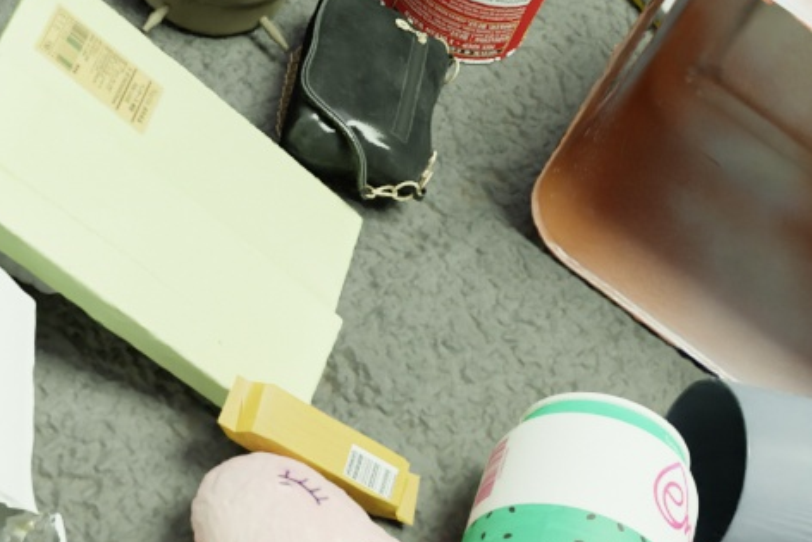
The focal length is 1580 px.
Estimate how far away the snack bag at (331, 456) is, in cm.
64.8
